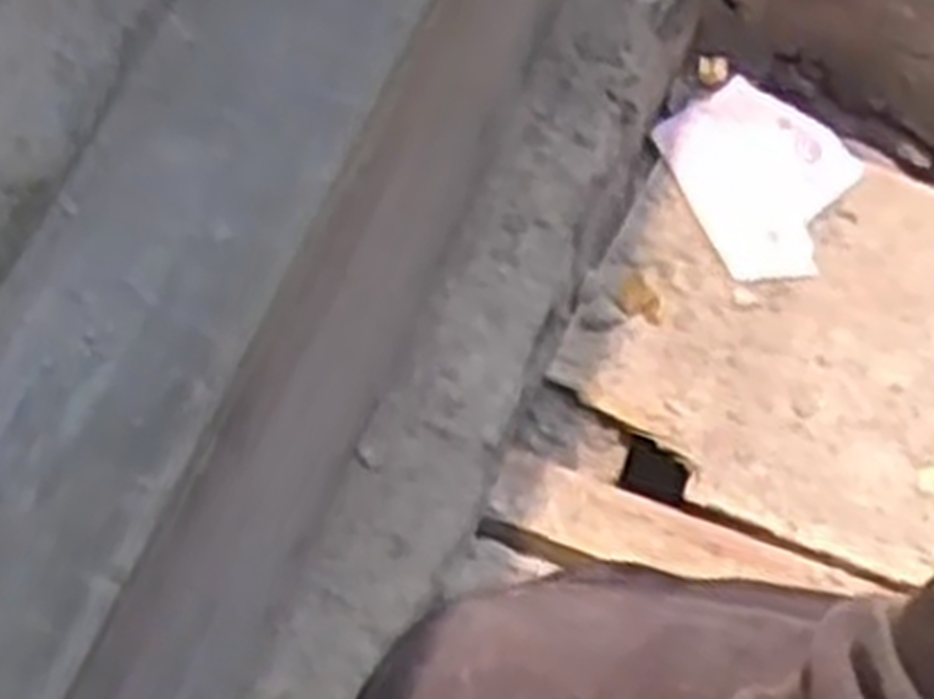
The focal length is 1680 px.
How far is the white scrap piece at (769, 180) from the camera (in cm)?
92.9
